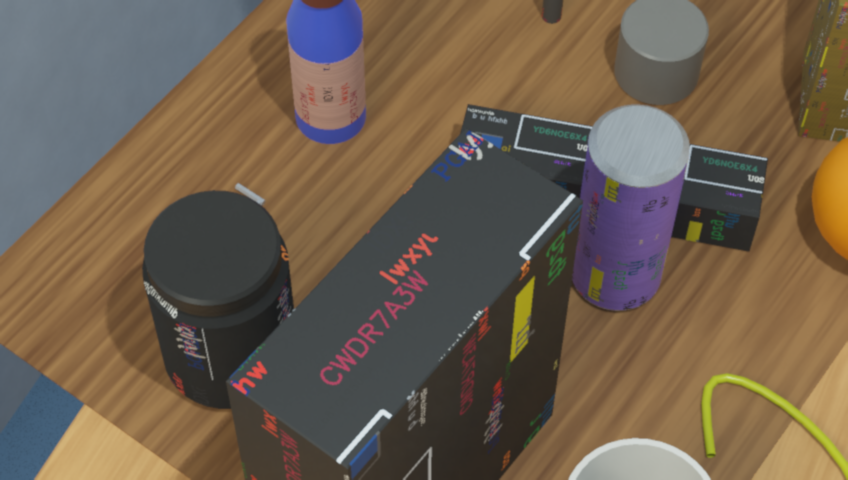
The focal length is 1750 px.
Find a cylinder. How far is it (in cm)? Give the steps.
Pixel: (660, 50)
Endpoints: (618, 44), (702, 57)
Span in pixels = √((702 - 618)² + (57 - 44)²) = 85 px
Actual span ≈ 5.1 cm
Depth = focal length · actual span / span in pixels = 1750 · 5.1 / 85 = 105.0 cm
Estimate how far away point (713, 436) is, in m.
0.97
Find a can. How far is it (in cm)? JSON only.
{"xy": [628, 205], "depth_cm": 91.8}
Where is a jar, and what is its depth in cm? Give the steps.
Pixel: (214, 288)
Endpoints: (152, 316), (290, 281)
Span in pixels = √((290 - 152)² + (316 - 281)²) = 142 px
Actual span ≈ 7.5 cm
Depth = focal length · actual span / span in pixels = 1750 · 7.5 / 142 = 92.4 cm
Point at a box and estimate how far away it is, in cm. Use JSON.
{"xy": [422, 335], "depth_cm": 75.7}
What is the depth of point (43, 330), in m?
1.00
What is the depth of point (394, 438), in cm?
75.4
